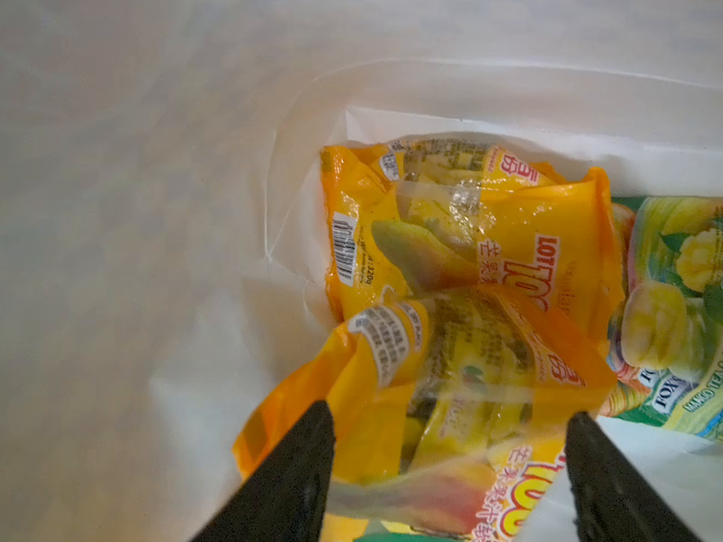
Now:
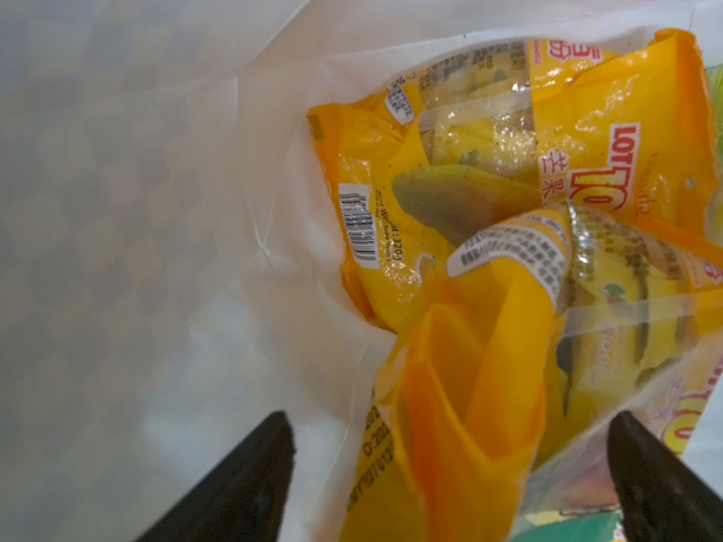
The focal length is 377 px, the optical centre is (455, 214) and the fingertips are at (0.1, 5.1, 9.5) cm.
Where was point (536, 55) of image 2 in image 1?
[490, 164]
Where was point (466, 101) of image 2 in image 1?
[432, 183]
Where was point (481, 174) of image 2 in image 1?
[435, 240]
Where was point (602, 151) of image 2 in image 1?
[529, 251]
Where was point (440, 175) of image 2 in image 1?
[407, 230]
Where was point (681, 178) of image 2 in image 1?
[599, 285]
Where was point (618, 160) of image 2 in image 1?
[542, 261]
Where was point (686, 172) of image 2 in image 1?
[604, 281]
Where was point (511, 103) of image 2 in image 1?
[464, 195]
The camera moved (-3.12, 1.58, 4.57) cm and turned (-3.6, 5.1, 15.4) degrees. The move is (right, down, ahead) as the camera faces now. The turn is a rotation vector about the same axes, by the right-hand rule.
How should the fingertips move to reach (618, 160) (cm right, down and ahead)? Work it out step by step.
In image 1: (542, 261)
Lens distortion: small
With the camera's turn undone = (542, 261) rotated by (3.6, -5.1, -15.4) degrees = (513, 217)
Disparity in x = 513 - 618 = -105 px
Pixels from centre = 513 - 455 = 58 px
Depth = (focal length × move right - pixels from centre × move ahead) / disparity = (377 × (-3.12) - 58 × 4.57) / (-105) = (-1176.24 - 265.06) / (-105) = -1441.3 / (-105) = 13.7 cm
Right of the camera ≈ 5.9 cm
Down from the camera ≈ -1.8 cm
From the fingertips = (right, down, depth) - fingertips = (5.9, -1.8, 13.7) - (0.1, 5.1, 9.5) = (5.8, -6.9, 4.2) cm
Is that point where the fingertips would close? no
